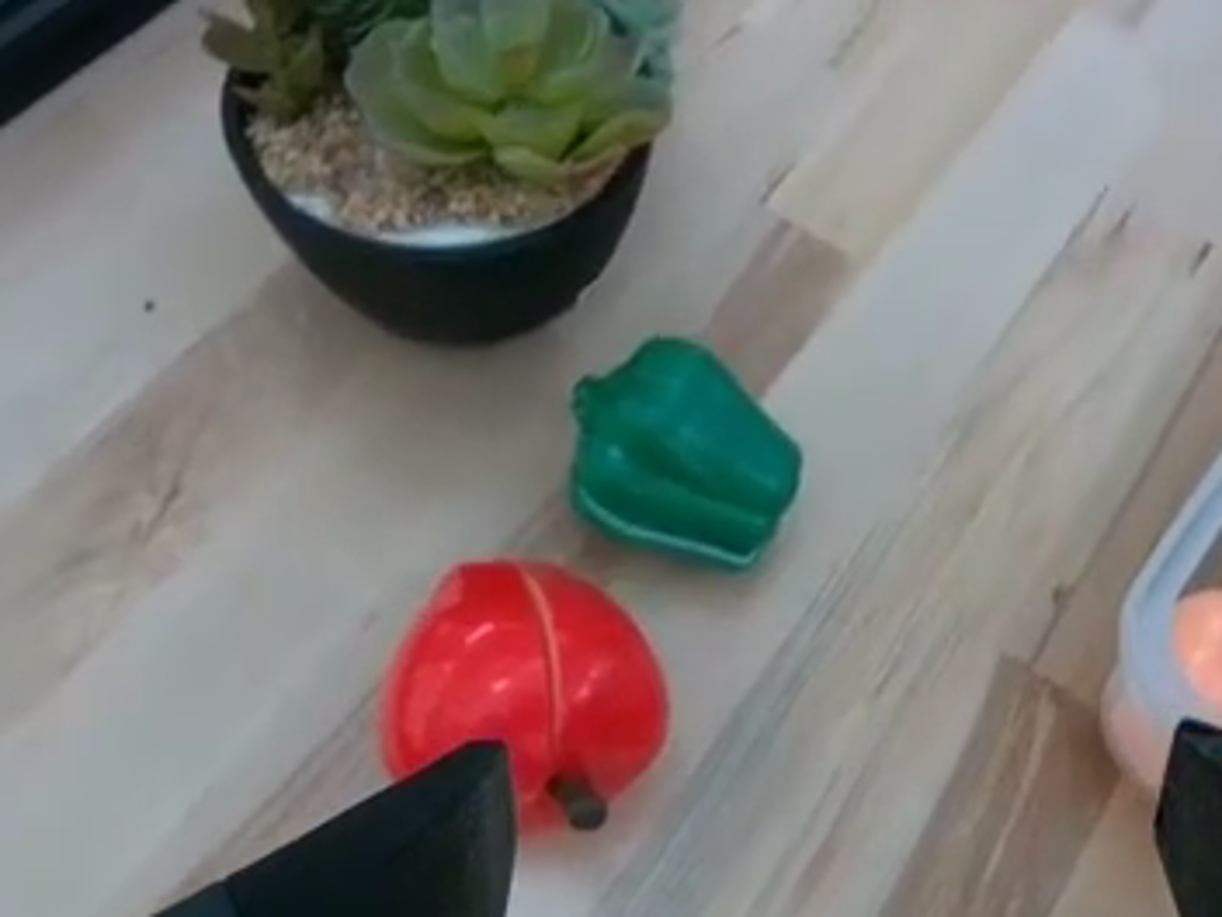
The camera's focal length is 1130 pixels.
How far is the green pepper from where the picture was taken in cm? Round it. Leave out the unit.
26
need width of the green pepper
Answer in cm. Round it. Leave out the unit.
5
The red toy fruit located at column 525, row 668 — depth in cm? Round it. Leave out the unit.
22
